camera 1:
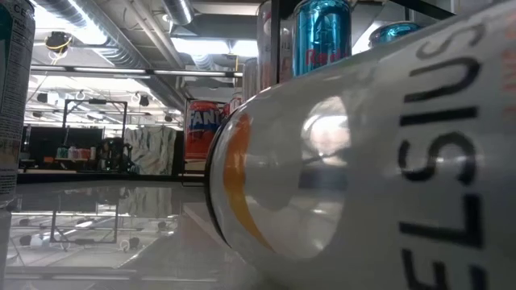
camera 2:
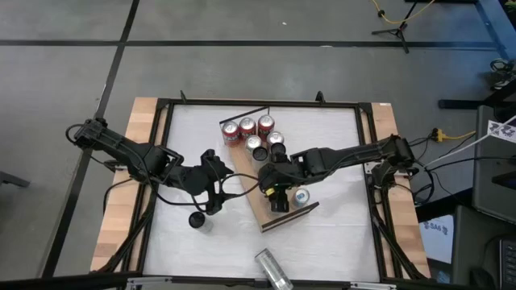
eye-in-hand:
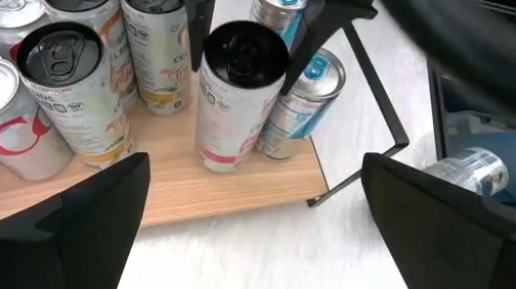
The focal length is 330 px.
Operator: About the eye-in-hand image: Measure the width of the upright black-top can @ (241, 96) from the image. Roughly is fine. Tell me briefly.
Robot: 0.05 metres wide.
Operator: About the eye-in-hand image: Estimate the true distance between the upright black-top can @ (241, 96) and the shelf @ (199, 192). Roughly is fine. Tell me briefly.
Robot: About 0.16 metres apart.
